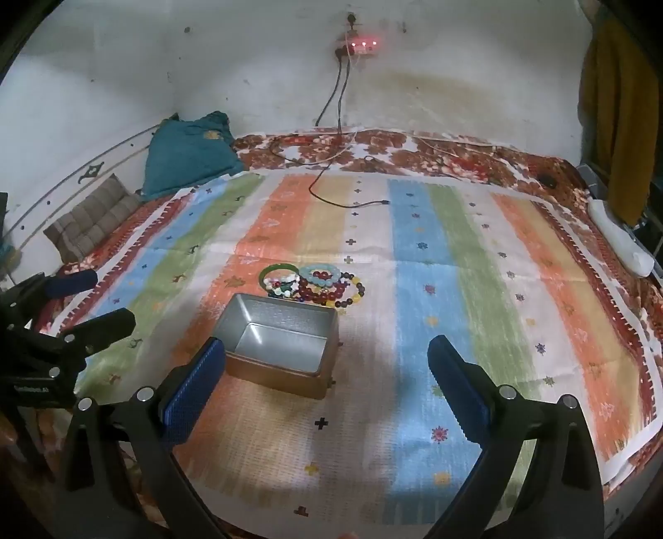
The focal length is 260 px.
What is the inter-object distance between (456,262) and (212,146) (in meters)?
0.93

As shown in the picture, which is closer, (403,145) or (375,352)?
(375,352)

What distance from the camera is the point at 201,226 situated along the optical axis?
1.872ft

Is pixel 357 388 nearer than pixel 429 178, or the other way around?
pixel 357 388

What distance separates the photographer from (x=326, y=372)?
26.4cm

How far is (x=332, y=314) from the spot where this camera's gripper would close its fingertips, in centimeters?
16.5

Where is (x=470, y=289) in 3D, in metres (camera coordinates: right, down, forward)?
(0.237, 0.030, 0.387)

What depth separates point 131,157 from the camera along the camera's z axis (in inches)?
30.51

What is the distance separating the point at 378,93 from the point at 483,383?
42.87 inches

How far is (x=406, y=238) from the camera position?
1.620ft

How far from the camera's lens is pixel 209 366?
0.09 m

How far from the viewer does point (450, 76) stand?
713 millimetres

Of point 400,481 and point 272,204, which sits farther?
point 272,204

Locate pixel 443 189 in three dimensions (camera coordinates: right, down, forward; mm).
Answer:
(332, -241, 673)

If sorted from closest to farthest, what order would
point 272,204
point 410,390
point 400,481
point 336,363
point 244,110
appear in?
point 400,481 < point 410,390 < point 336,363 < point 272,204 < point 244,110

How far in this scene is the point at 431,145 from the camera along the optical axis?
2.766ft

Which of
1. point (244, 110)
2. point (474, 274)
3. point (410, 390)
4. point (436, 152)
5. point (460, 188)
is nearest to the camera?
point (410, 390)

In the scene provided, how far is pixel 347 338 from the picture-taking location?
0.34 meters

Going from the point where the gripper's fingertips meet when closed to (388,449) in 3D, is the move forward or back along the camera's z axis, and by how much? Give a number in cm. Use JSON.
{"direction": "forward", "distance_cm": 8.9}

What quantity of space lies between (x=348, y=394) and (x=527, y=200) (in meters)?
0.83

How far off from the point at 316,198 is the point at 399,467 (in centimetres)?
59.4

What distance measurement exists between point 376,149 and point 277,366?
0.86 metres

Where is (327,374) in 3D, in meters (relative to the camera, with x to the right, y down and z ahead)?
(-0.004, 0.115, 0.271)

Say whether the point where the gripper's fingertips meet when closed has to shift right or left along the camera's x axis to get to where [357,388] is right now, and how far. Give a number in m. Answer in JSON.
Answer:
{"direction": "right", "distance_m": 0.031}

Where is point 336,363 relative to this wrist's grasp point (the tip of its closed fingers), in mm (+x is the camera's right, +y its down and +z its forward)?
(6, 80, 181)

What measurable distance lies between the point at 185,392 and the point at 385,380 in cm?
26.1

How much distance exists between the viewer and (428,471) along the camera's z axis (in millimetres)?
193
